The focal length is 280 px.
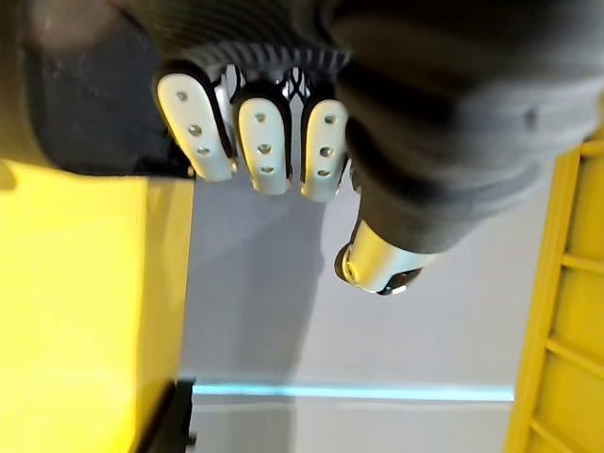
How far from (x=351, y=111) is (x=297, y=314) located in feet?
2.45

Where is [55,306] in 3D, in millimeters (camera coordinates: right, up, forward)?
(-156, -44, 173)

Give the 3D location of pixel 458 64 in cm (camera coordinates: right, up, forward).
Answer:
(2.3, 2.7, 4.5)

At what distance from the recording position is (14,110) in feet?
0.44

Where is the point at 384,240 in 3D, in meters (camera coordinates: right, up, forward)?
(0.021, -0.002, 0.080)

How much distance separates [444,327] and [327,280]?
36.3 centimetres

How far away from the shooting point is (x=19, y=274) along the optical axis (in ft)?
0.49

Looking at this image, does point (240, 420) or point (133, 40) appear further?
point (240, 420)

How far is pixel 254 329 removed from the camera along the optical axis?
0.76 meters

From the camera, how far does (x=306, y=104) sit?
86 millimetres

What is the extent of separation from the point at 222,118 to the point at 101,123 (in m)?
0.13

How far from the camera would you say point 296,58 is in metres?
0.07

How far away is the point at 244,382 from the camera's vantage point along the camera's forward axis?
76.7 centimetres

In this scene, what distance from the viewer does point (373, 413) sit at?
81.1cm

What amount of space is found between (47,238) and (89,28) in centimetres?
12.0

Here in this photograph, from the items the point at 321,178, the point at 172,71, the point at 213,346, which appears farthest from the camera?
the point at 213,346

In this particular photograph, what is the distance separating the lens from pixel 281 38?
6.6 cm

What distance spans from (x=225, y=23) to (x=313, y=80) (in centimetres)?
2.6

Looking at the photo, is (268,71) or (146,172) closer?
(268,71)

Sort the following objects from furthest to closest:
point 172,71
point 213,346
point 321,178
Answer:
point 213,346, point 321,178, point 172,71

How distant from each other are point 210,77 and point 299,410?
0.88 m

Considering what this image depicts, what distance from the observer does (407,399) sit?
0.81 m

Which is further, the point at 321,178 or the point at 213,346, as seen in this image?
the point at 213,346
